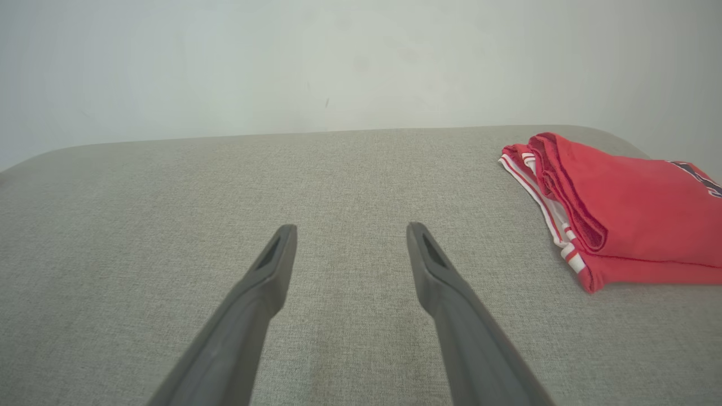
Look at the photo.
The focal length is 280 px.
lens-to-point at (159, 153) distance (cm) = 39.5
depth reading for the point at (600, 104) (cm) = 52.5
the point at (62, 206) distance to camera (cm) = 30.1
